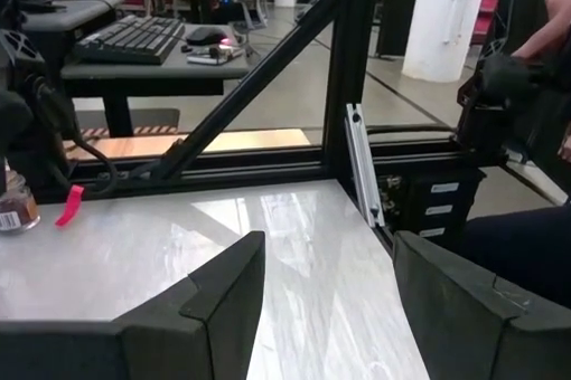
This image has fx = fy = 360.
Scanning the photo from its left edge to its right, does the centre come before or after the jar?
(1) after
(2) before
1
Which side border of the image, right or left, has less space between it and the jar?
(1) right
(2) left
2
